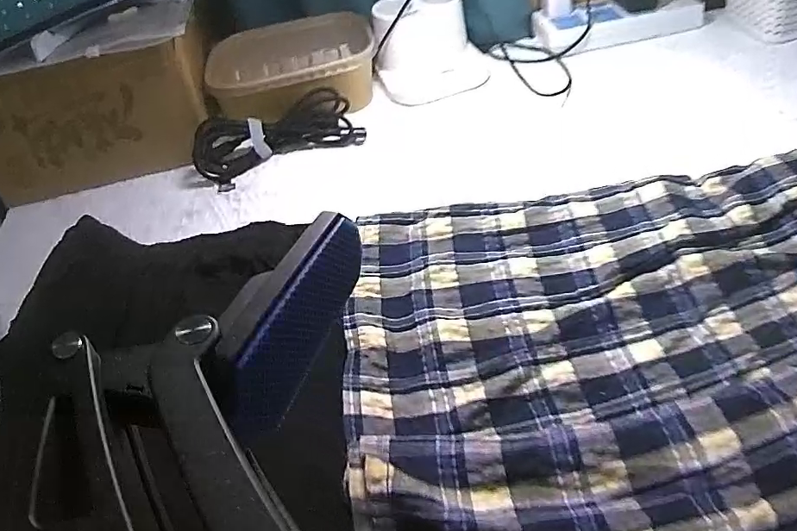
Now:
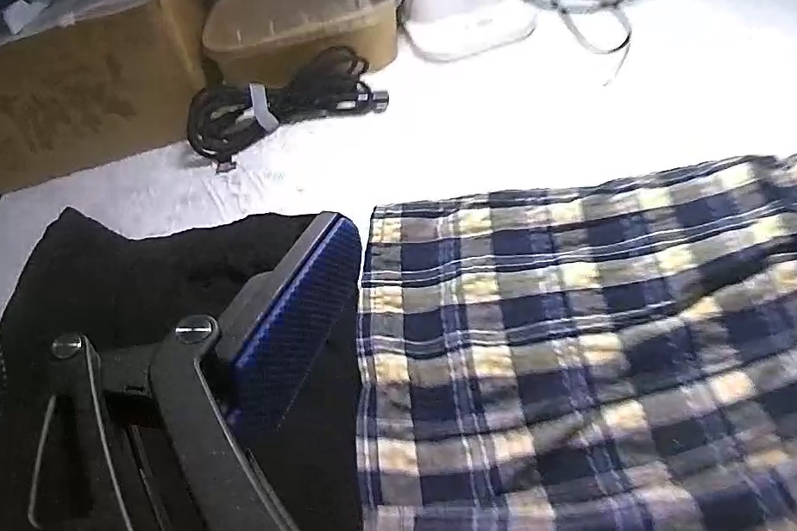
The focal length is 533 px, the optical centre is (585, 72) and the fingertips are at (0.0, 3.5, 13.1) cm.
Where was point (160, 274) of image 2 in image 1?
[170, 279]
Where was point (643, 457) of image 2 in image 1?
[574, 404]
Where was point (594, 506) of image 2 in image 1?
[532, 434]
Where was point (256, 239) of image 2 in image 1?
[257, 245]
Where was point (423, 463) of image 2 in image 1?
[396, 409]
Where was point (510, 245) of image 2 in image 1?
[467, 245]
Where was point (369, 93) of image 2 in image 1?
[350, 128]
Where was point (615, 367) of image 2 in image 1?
[549, 333]
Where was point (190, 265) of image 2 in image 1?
[198, 268]
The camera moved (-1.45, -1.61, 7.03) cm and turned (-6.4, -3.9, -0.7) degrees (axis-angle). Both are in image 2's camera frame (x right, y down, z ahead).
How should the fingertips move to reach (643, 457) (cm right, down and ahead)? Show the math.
Match in image 1: (574, 404)
Lens distortion: too large to triangulate
Estimated depth ≈ 16.6 cm
Right of the camera ≈ 2.2 cm
Down from the camera ≈ 14.9 cm
From the fingertips = (right, down, depth) - fingertips = (2.2, 14.9, 16.6) - (0.0, 3.5, 13.1) = (2.2, 11.4, 3.5) cm
Between the fingers? no
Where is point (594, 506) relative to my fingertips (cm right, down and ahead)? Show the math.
Match in image 1: (532, 434)
Lens distortion: too large to triangulate
Estimated depth ≈ 14.0 cm
Right of the camera ≈ 0.3 cm
Down from the camera ≈ 15.2 cm
From the fingertips = (right, down, depth) - fingertips = (0.3, 15.2, 14.0) - (0.0, 3.5, 13.1) = (0.3, 11.7, 0.9) cm
Between the fingers? no
